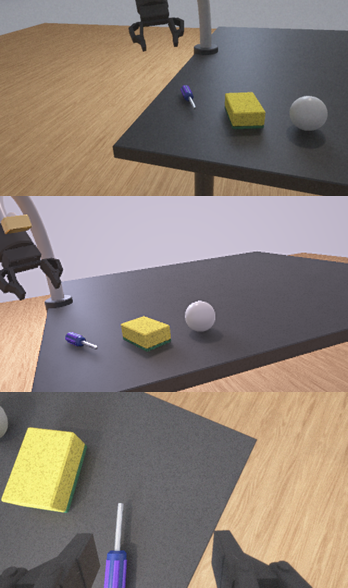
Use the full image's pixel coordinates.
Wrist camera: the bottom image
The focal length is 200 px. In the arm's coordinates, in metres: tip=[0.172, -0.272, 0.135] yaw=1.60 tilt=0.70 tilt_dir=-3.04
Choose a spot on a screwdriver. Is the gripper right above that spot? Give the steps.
Screwdriver: at (116, 558)
Where the gripper would land if lowered vertically: (172, 545)
Offset right in the picture ≈ -0.060 m
Offset up in the picture ≈ -0.012 m
Picture right, in the arm's axes = (cos(yaw), sin(yaw)) = (cos(1.60), sin(1.60)) = (-0.029, 1.000)
Picture up, in the arm's axes = (-sin(yaw), cos(yaw)) = (-1.000, -0.029)
Move = offset right × picture right + offset up × picture up = -0.060 × (-0.029, 1.000) + (-0.012) × (-1.000, -0.029) = (0.014, -0.060) m
Goal = tip + move = (0.172, -0.272) + (0.014, -0.060) = (0.186, -0.332) m
Distance to move = √(0.014² + (-0.060)²) = 0.062 m
Lined up (within 0.02 m)? 0.062 ≥ 0.02, so no
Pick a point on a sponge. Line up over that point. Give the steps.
Sponge: at (46, 470)
Where the gripper would land if lowered vertically: (172, 545)
Offset right in the picture ≈ -0.145 m
Offset up in the picture ≈ 0.088 m
Picture right, in the arm's axes = (cos(yaw), sin(yaw)) = (cos(1.60), sin(1.60)) = (-0.029, 1.000)
Picture up, in the arm's axes = (-sin(yaw), cos(yaw)) = (-1.000, -0.029)
Move = offset right × picture right + offset up × picture up = -0.145 × (-0.029, 1.000) + 0.088 × (-1.000, -0.029) = (-0.084, -0.148) m
Goal = tip + move = (0.172, -0.272) + (-0.084, -0.148) = (0.088, -0.420) m
Distance to move = √((-0.084)² + (-0.148)²) = 0.170 m
Lined up to begin with (within 0.02 m)? 0.170 ≥ 0.02, so no
